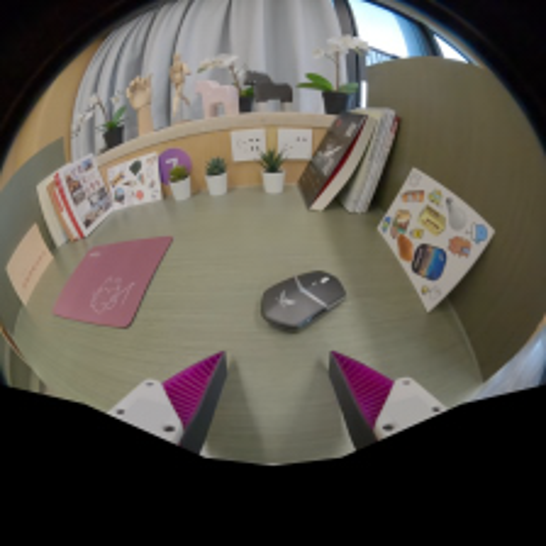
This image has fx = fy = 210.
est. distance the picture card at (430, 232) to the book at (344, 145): 0.238 metres
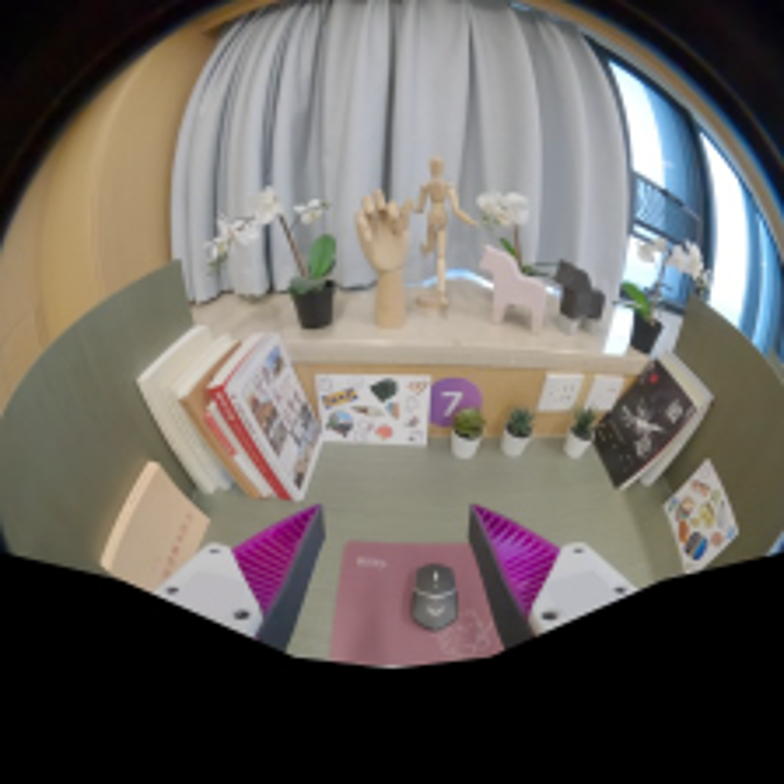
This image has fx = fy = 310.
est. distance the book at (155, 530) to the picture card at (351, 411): 0.429 metres
